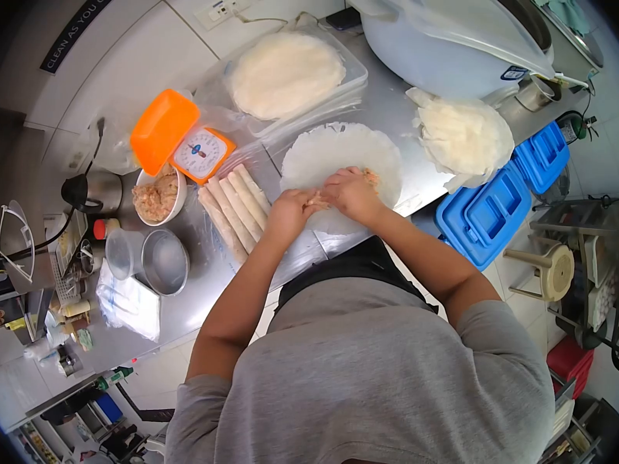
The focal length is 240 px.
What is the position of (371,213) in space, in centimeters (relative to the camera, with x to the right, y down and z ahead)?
(10.5, -3.1, 39.6)

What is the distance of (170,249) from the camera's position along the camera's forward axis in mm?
539

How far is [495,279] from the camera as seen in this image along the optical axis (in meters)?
1.154

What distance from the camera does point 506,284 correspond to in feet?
3.797

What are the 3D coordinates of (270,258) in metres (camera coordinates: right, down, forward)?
(-0.065, 0.044, 0.396)

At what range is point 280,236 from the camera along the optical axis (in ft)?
1.352

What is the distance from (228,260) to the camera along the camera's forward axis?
0.543 metres

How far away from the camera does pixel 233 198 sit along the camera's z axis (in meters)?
0.492

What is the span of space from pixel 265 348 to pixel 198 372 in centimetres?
13.7

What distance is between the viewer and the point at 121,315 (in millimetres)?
585

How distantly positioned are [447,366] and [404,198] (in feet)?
1.223

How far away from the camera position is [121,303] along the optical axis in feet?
1.891

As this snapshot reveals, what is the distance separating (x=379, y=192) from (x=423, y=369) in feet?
1.218

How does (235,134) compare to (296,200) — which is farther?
(235,134)

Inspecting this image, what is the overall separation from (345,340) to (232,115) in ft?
1.551

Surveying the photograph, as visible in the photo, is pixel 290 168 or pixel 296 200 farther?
pixel 290 168

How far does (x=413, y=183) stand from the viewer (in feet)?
1.527

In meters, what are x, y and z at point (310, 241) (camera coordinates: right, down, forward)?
(0.002, 0.020, 0.512)

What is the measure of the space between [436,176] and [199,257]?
597 millimetres

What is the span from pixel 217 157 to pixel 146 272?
36.7cm
